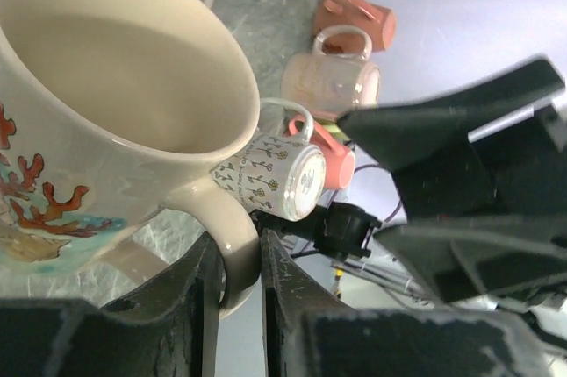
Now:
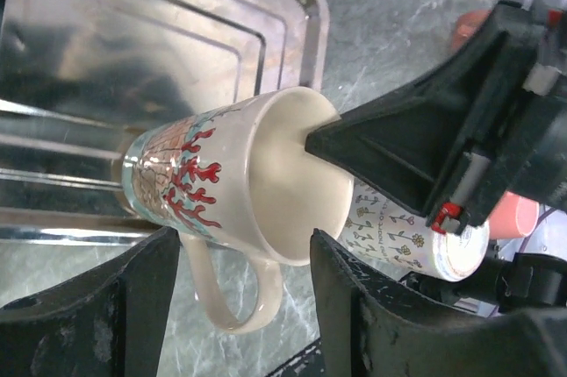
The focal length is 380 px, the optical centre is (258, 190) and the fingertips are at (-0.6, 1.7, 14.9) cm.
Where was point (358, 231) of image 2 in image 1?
[220, 171]
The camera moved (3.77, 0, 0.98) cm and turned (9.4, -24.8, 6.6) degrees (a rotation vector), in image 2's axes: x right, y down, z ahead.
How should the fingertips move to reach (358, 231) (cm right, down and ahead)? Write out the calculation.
In image 1: (220, 171)
Lens distortion: small
With the camera's turn undone = (220, 171) rotated by (-9.4, 24.8, -6.6) degrees = (392, 230)
Shift in x = 392 - 358 = 34 px
Pixels from centre = 392 - 258 = 134 px
Depth = (focal length · move right - pixels from centre · move ahead) / shift = (380 · 3.77 - 134 · 0.98) / 34 = (1432.6 - 131.32) / 34 = 1301.28 / 34 = 38.3 cm
Right of the camera = (x - centre x) · depth / focal length = (358 - 258) · 38.3 / 380 = 10.1 cm
Down from the camera = (y - centre y) · depth / focal length = (231 - 190) · 38.3 / 380 = 4.1 cm
Offset = (right, down, depth) - fingertips = (10.1, 4.1, 38.3) - (-0.6, 1.7, 14.9) = (10.7, 2.4, 23.4) cm
Between the fingers? no
